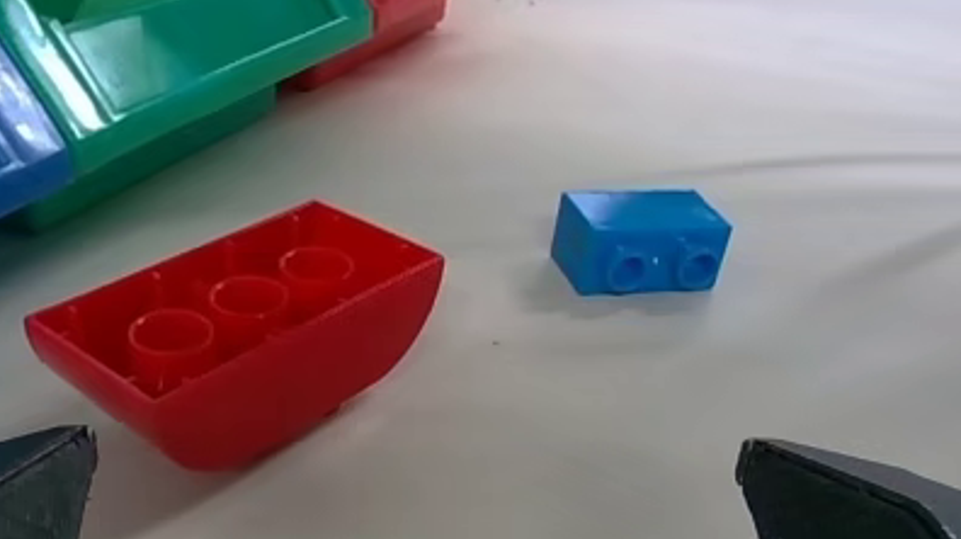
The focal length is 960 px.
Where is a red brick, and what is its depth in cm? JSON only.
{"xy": [241, 328], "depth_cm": 15.4}
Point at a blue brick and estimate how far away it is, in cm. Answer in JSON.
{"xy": [644, 241], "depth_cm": 20.4}
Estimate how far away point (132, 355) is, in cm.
14.6
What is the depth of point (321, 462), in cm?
16.2
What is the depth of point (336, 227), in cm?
17.6
